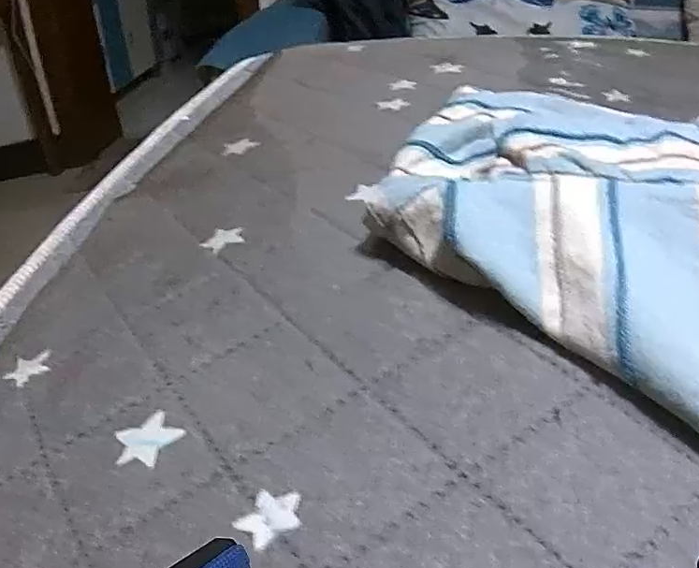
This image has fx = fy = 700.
The Euclidean distance from the grey star-patterned table cover at pixel (x=290, y=365) to pixel (x=66, y=97) measures 2525mm.
The depth of pixel (x=484, y=412) is 212mm.
Ranking the grey star-patterned table cover at pixel (x=290, y=365) and pixel (x=7, y=524) by depth, the farther comes out as the grey star-patterned table cover at pixel (x=290, y=365).
The camera sees pixel (x=43, y=426) at a depth of 237mm.
The estimated depth of pixel (x=518, y=391) from the camera is 217mm.
The distance from the camera to pixel (x=43, y=202) comes out to 2322mm.
